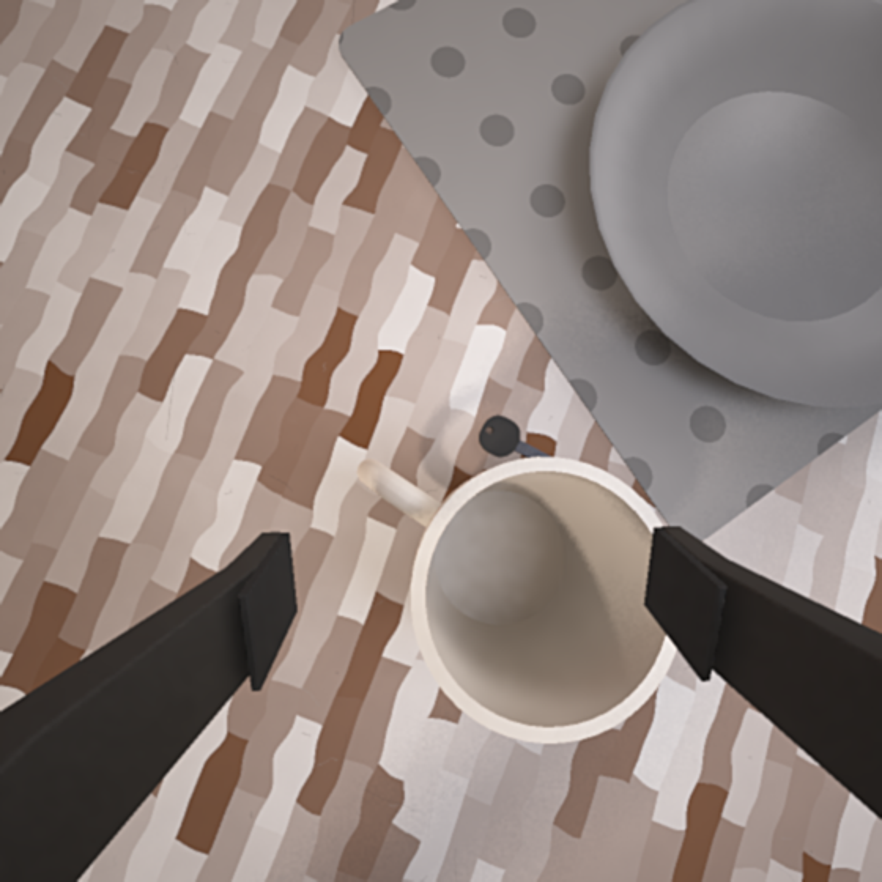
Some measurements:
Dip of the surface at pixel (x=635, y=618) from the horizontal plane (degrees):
88°
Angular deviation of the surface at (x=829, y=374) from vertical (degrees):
67°
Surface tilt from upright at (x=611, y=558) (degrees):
4°
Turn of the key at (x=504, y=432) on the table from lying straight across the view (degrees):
29°
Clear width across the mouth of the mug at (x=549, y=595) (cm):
7.8 cm
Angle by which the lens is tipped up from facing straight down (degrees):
7°
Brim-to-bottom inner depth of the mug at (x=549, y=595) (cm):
8.6 cm
